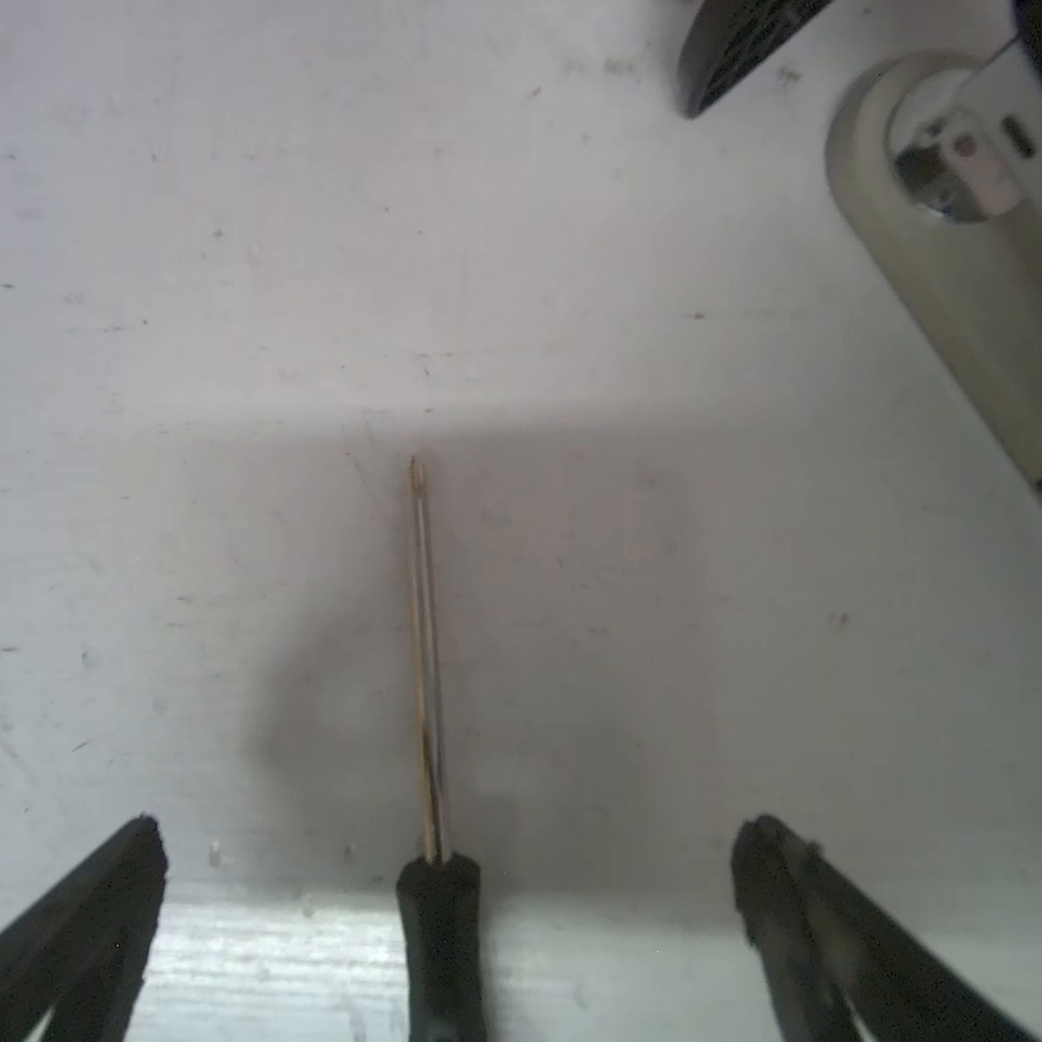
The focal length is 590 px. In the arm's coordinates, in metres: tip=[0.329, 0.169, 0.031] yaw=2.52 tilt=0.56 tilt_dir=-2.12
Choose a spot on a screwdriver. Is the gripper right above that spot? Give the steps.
Screwdriver: at (436, 887)
Spot straight below the gripper: (452, 796)
Gap right in the image ≈ -0.003 m
Gap up in the image ≈ -0.012 m
Image right, in the arm's axes = (cos(yaw), sin(yaw)) = (cos(2.52), sin(2.52)) = (-0.813, 0.582)
Image up, in the arm's axes = (-sin(yaw), cos(yaw)) = (-0.582, -0.813)
Move = gap right × image right + gap up × image up = -0.003 × (-0.813, 0.582) + (-0.012) × (-0.582, -0.813) = (0.009, 0.008) m
Target = tip + move = (0.329, 0.169) + (0.009, 0.008) = (0.338, 0.177) m
Distance to move = √(0.009² + 0.008²) = 0.012 m
Lined up (within 0.02 m)? 0.012 < 0.02, so yes
